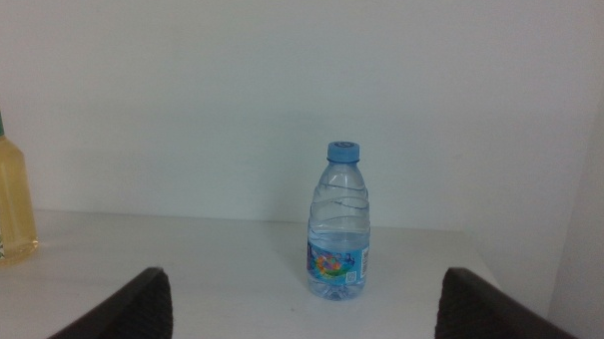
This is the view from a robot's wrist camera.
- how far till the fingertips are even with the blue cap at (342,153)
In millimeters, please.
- around 319 millimeters
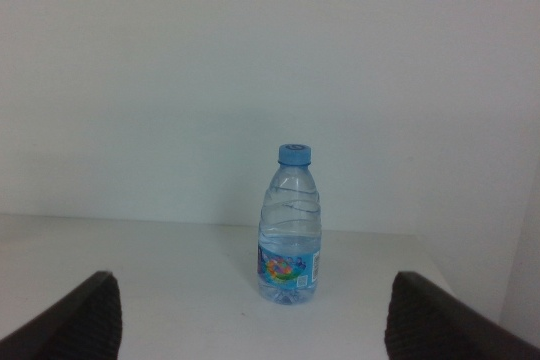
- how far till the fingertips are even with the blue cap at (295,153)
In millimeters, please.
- around 320 millimeters
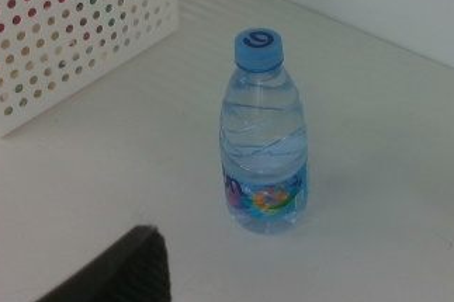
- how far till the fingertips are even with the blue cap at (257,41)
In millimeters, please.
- around 299 millimeters
